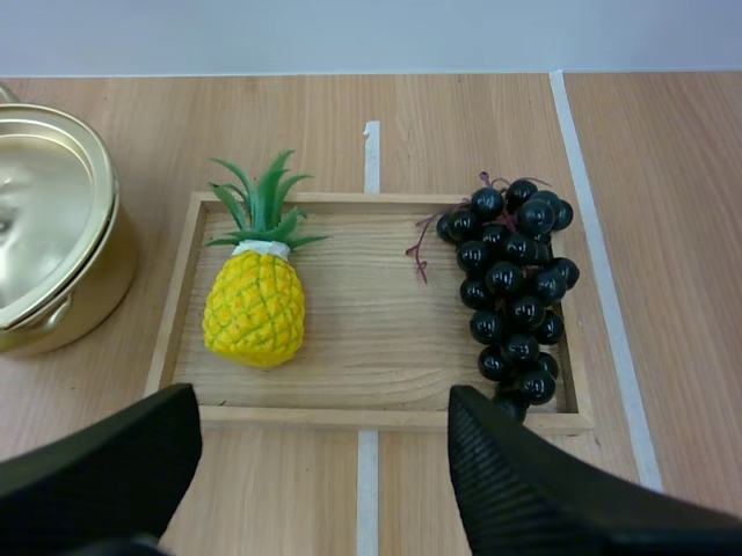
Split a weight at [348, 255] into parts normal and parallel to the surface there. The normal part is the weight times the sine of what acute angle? 89°
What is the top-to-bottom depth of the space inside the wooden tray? 16 mm
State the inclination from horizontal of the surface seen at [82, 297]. 71°
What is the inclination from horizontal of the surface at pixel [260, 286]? 20°
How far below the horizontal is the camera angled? 64°
